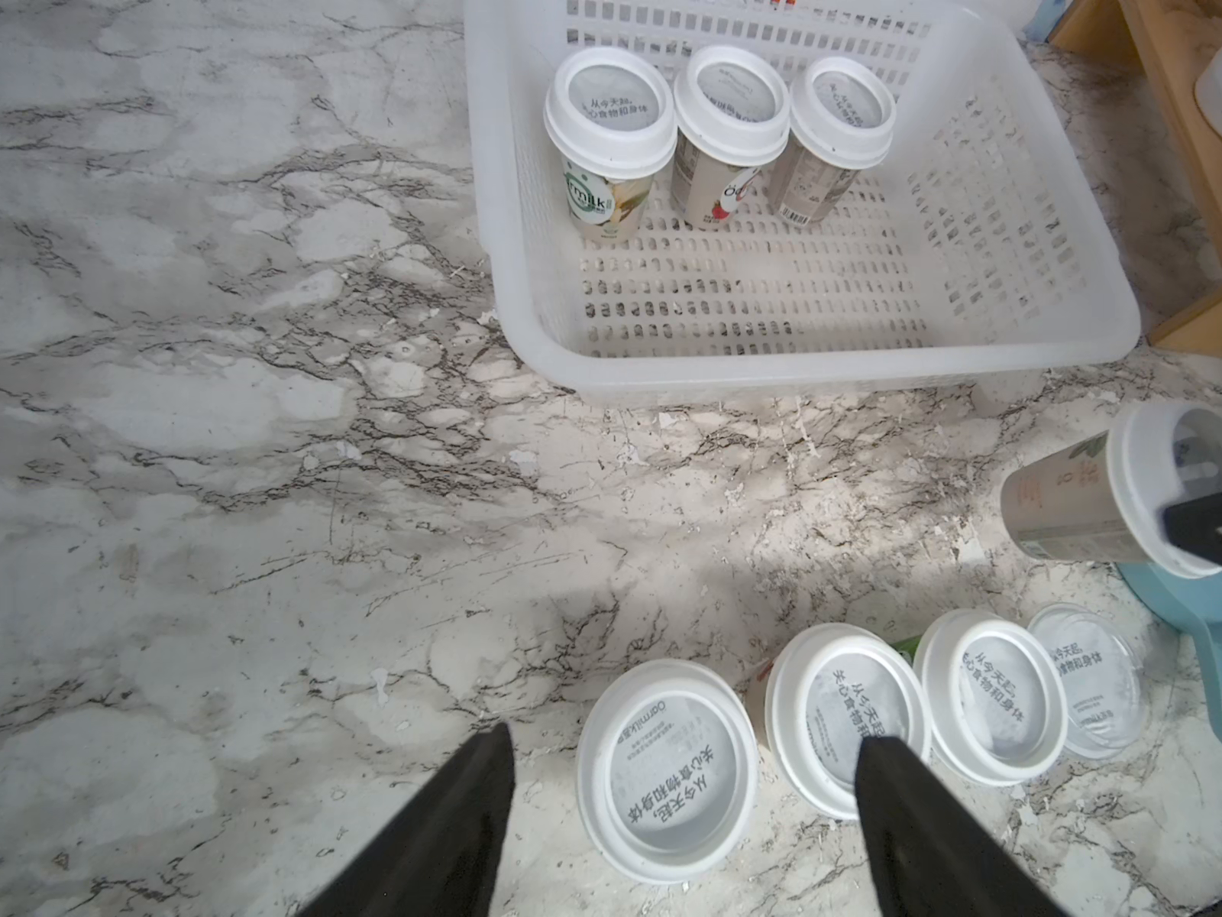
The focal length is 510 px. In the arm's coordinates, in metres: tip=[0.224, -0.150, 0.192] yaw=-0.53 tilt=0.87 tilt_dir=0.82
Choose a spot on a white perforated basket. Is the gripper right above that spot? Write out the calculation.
White perforated basket: at (1053, 317)
Spot straight below the gripper: (614, 722)
Error right in the picture ≈ 0.249 m
Error up in the picture ≈ 0.199 m
Picture right, in the arm's axes = (cos(yaw), sin(yaw)) = (cos(-0.53), sin(-0.53)) = (0.863, -0.506)
Picture up, in the arm's axes = (-sin(yaw), cos(yaw)) = (0.506, 0.863)
Move = error right × picture right + error up × picture up = 0.249 × (0.863, -0.506) + 0.199 × (0.506, 0.863) = (0.316, 0.046) m
Goal = tip + move = (0.224, -0.150) + (0.316, 0.046) = (0.540, -0.104) m
Length of the move = √(0.316² + 0.046²) = 0.319 m
Lined up (within 0.02 m)? 0.319 ≥ 0.02, so no
